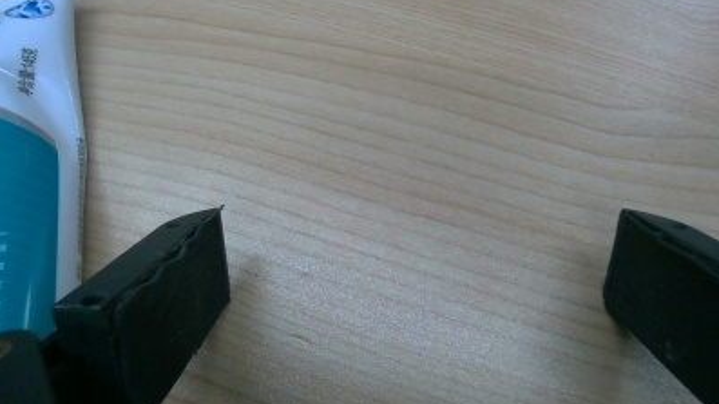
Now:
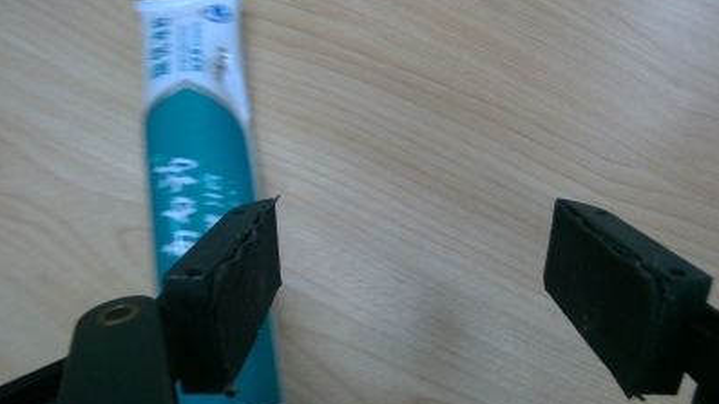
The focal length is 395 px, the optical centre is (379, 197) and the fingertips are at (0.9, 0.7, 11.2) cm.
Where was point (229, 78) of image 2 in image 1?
[42, 88]
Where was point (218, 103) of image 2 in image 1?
[13, 123]
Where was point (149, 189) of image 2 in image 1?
out of view
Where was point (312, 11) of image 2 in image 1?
out of view
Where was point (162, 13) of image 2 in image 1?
out of view
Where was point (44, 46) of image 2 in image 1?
out of view
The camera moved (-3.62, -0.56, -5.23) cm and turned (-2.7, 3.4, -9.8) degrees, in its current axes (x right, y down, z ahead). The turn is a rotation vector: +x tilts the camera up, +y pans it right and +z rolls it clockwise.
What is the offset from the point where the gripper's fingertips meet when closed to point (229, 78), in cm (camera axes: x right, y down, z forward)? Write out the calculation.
In image 1: (42, 88)
Lens distortion: small
With the camera's turn undone = (42, 88) rotated by (2.7, -3.4, 9.8) degrees = (20, -1)
Parallax in x = 20 - 229 = -209 px
Pixels from centre = 20 - 379 = -359 px
Depth = (focal length * move right - pixels from centre * move ahead) / parallax = (395 * (-3.62) - (-359) * (-5.23)) / (-209) = (-1429.9 - 1877.57) / (-209) = -3307.47 / (-209) = 15.8 cm
Right of the camera = (x - centre x) * depth / focal length = (229 - 379) * 15.8 / 395 = -6.0 cm
Down from the camera = (y - centre y) * depth / focal length = (78 - 197) * 15.8 / 395 = -4.8 cm
From the fingertips = (right, down, depth) - fingertips = (-6.0, -4.8, 15.8) - (0.9, 0.7, 11.2) = (-6.9, -5.5, 4.6) cm
Between the fingers? no
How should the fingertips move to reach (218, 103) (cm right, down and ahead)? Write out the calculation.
In image 1: (13, 123)
Lens distortion: small
With the camera's turn undone = (13, 123) rotated by (2.7, -3.4, 9.8) degrees = (-17, 30)
Parallax in x = -17 - 218 = -235 px
Pixels from centre = -17 - 379 = -396 px
Depth = (focal length * move right - pixels from centre * move ahead) / parallax = (395 * (-3.62) - (-396) * (-5.23)) / (-235) = (-1429.9 - 2071.08) / (-235) = -3500.98 / (-235) = 14.9 cm
Right of the camera = (x - centre x) * depth / focal length = (218 - 379) * 14.9 / 395 = -6.1 cm
Down from the camera = (y - centre y) * depth / focal length = (103 - 197) * 14.9 / 395 = -3.5 cm
From the fingertips = (right, down, depth) - fingertips = (-6.1, -3.5, 14.9) - (0.9, 0.7, 11.2) = (-7.0, -4.2, 3.7) cm
Between the fingers? no
